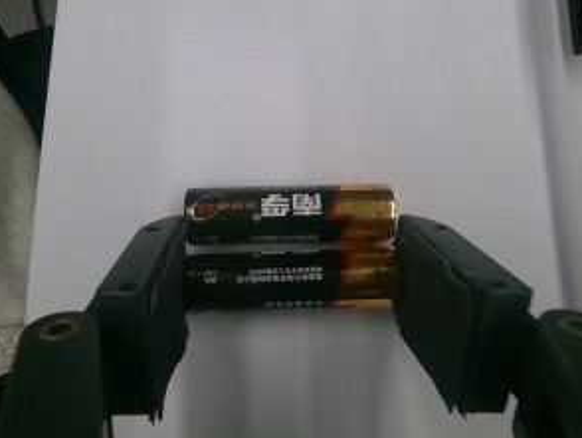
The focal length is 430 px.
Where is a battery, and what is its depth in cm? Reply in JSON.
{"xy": [303, 215], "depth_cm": 8.8}
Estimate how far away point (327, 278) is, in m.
0.084
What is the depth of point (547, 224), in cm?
11.1
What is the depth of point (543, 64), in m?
0.118
